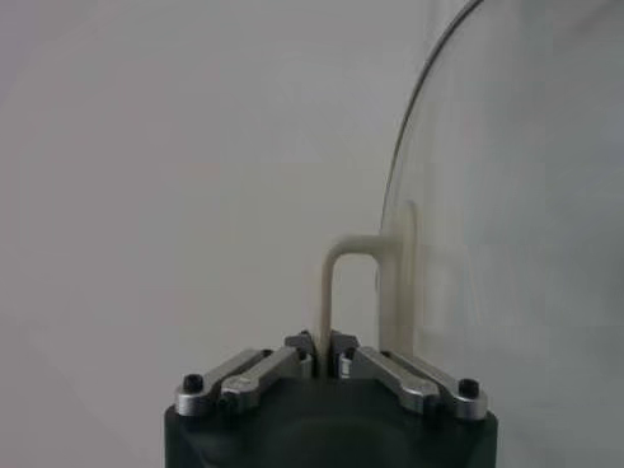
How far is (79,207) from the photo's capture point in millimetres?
550

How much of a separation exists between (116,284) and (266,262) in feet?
0.676

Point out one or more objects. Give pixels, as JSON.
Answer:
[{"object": "glass lid", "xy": [557, 228]}]

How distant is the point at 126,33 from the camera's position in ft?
1.750

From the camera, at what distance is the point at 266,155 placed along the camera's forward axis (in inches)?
21.46

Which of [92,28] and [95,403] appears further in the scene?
[95,403]

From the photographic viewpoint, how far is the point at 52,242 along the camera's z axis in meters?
0.554

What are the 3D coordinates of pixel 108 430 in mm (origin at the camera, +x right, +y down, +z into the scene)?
(-284, 274, 573)

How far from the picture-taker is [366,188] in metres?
0.547

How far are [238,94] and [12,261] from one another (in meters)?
0.381

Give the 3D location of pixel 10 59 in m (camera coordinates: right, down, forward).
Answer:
(-0.395, -0.229, 0.535)

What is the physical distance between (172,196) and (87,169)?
11.9 cm

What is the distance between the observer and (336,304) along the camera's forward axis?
0.558 meters

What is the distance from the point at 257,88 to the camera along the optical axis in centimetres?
53.9

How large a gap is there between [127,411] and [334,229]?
0.381 m

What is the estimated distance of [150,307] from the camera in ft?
1.836
